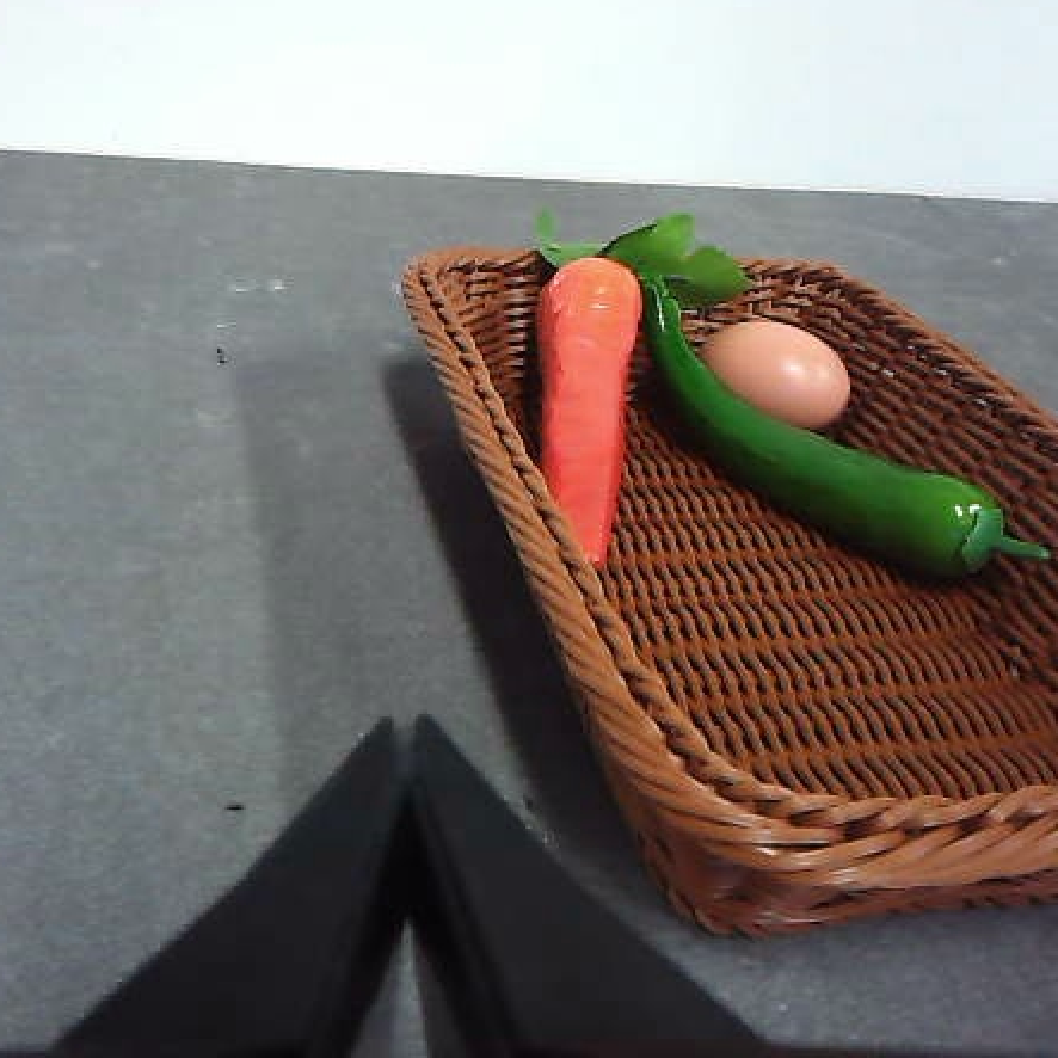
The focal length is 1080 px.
- 3D dist the carrot seen at <586, 402> to the egg seen at <777, 373>: 0.09 m.
- camera range to the basket seen at <820, 808>: 0.20 m.
- max dimension of the egg seen at <777, 373>: 0.06 m.
